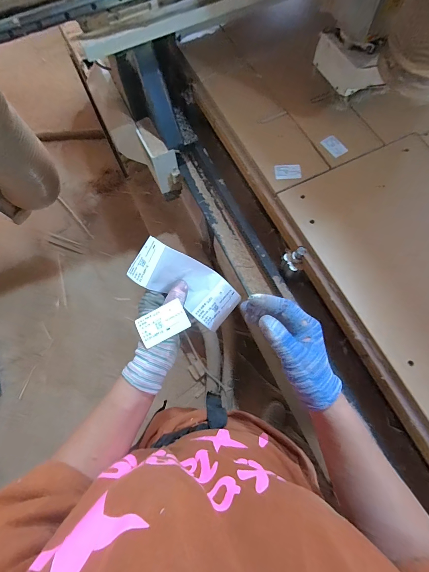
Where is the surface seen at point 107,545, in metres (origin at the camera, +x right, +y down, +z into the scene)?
(-0.074, 0.177, 0.202)

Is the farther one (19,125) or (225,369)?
(225,369)

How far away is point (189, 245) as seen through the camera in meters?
1.211

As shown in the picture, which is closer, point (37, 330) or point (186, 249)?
point (186, 249)

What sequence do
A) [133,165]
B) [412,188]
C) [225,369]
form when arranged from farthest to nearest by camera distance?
[133,165], [225,369], [412,188]

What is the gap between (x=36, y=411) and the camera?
1323mm

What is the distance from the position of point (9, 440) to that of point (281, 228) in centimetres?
145.6

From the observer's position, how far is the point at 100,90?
3.304 feet

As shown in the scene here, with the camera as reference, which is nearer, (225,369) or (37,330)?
(225,369)

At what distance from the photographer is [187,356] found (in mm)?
1327

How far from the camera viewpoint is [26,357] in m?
1.396

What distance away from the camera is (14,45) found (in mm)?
1841

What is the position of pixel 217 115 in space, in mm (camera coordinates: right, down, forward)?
(7, -463, 802)

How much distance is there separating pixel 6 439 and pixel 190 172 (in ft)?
4.518

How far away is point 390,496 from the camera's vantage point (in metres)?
0.311

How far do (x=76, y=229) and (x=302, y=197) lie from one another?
1.320 meters

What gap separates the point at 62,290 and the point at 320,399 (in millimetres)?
1474

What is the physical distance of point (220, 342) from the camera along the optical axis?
1119 mm

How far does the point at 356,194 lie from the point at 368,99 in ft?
0.779

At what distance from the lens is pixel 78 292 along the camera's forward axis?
1492 mm

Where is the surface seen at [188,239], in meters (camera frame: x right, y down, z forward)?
(-0.106, -0.191, 1.212)

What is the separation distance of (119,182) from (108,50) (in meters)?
0.989

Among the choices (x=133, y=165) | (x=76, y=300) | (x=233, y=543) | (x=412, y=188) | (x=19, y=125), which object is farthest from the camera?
(x=76, y=300)
